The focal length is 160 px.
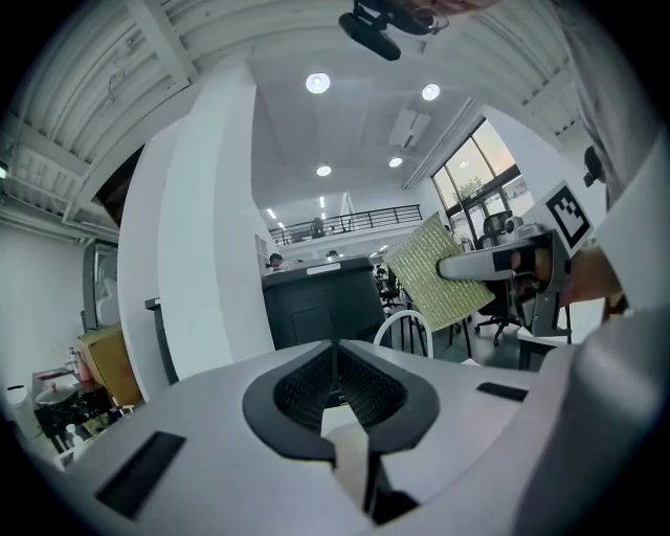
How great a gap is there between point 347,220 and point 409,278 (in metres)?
6.303

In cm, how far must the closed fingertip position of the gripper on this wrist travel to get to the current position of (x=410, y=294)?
11.7

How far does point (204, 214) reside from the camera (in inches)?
12.03

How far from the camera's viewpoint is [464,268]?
0.438ft

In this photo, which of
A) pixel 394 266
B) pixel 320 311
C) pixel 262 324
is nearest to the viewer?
pixel 394 266

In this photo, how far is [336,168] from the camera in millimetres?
5402

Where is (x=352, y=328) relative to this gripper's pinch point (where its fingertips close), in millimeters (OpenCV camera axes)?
(64, 205, 508)

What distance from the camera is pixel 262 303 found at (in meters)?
0.498

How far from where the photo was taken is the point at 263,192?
5472 mm

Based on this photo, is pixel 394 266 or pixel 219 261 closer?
pixel 394 266

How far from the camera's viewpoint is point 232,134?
40.2cm

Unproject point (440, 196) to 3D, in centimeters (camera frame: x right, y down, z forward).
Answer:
(438.0, -286.7, 554.4)

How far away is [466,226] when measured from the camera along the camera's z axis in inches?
182.86

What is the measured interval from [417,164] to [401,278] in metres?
7.125

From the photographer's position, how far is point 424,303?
0.176 metres

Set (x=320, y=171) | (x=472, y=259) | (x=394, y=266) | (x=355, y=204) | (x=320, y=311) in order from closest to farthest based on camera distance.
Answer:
(x=472, y=259) < (x=394, y=266) < (x=320, y=311) < (x=320, y=171) < (x=355, y=204)

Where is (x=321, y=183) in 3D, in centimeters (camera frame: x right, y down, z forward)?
(-49.4, -318.8, 575.6)

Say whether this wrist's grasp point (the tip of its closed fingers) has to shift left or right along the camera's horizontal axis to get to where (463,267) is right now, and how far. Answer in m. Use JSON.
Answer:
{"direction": "right", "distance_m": 0.122}

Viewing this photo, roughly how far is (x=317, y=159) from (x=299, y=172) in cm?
80.1

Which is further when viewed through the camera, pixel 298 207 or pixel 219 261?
pixel 298 207

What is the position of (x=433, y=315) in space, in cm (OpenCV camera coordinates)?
(12.1, 6.2, 16.9)

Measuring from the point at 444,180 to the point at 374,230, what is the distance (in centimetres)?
356.6

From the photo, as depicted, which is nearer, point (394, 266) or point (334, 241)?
point (394, 266)

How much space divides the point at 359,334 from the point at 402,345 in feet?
4.394

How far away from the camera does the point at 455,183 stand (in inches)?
181.63

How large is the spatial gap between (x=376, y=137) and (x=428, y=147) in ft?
6.188

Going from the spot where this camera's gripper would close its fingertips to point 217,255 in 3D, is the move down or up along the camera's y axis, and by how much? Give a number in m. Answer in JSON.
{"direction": "up", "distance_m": 0.074}
